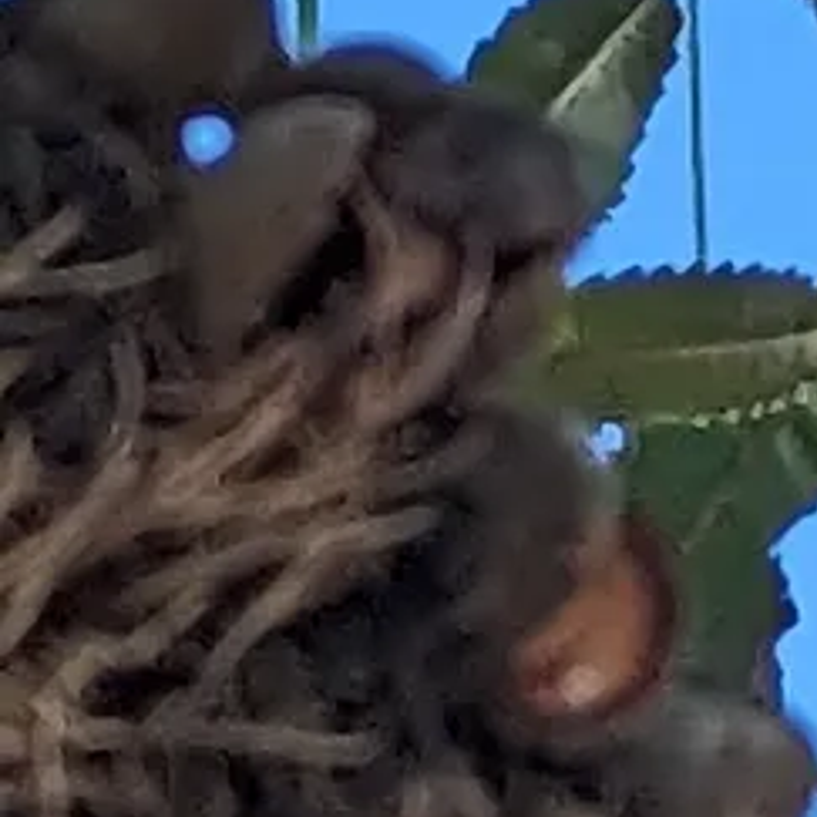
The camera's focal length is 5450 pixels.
Query: Quick one: depth of the brown seed pod located at (267, 213)?
A: 46.4 cm
B: 195.1 cm
C: 400.2 cm
D: 95.1 cm
Result: A
Query: does the point at (737, 748) sit further than 100 cm away from the lens
A: No
B: Yes
Result: A
Query: how far away is the point at (163, 711) from the camera in this shot
A: 45.9 cm
B: 84.4 cm
Result: A
Query: Check: the point at (142, 643) nearer than 30 cm to camera?
A: Yes
B: No
Result: B
